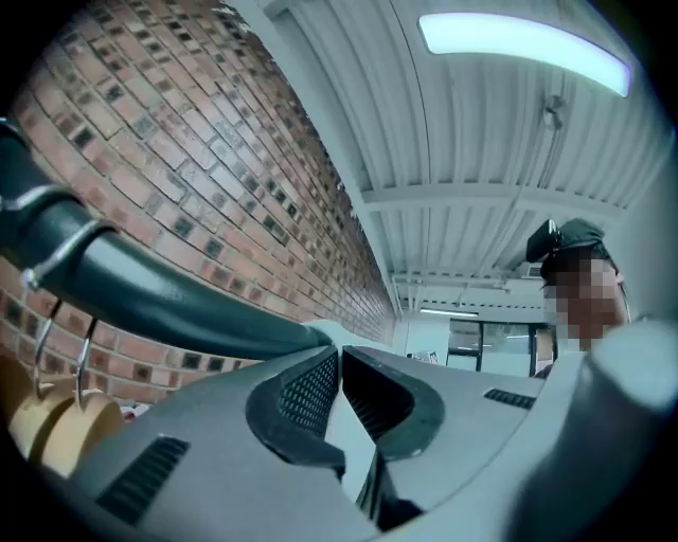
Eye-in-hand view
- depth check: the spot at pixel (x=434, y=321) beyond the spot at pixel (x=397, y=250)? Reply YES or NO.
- YES
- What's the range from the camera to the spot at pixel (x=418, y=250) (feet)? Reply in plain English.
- Roughly 6.9ft.
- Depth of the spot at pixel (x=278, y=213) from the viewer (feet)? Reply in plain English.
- Roughly 1.8ft from the viewpoint.
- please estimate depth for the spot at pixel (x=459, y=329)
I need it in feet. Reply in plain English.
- Estimated at 10.8ft.
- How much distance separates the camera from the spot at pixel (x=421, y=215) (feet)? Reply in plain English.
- Approximately 5.2ft.
